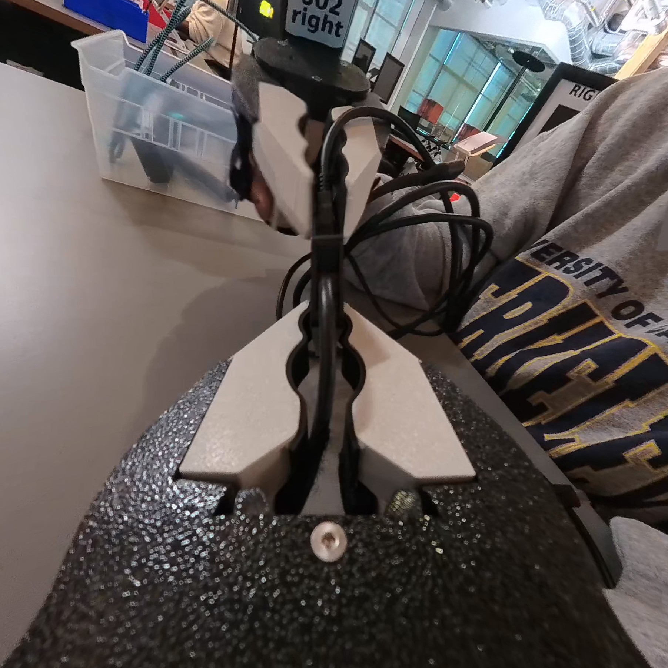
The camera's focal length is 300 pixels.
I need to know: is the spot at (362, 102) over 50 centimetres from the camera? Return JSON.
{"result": false}
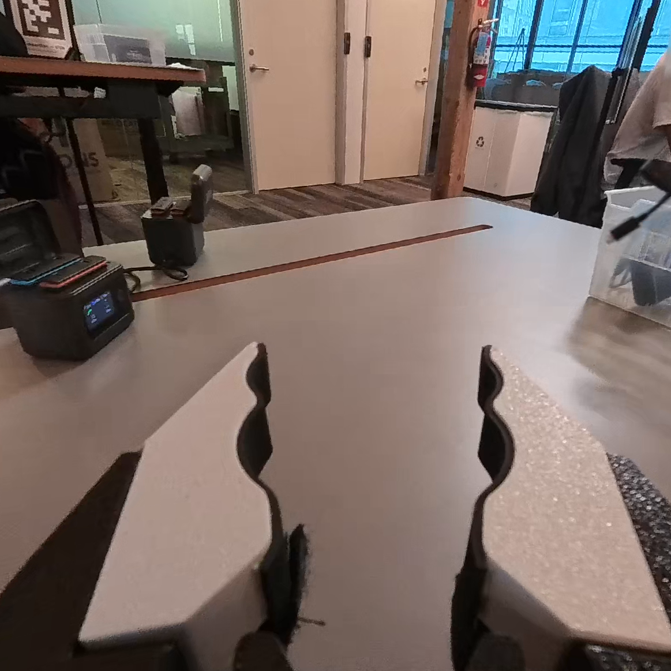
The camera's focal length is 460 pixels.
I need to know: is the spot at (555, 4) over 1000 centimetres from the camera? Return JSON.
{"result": false}
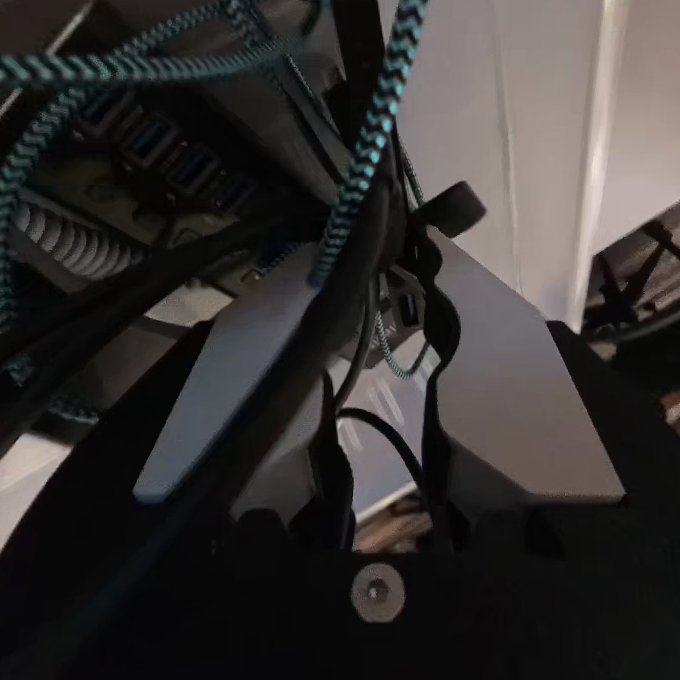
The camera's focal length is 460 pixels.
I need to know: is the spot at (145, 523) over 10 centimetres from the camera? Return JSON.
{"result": false}
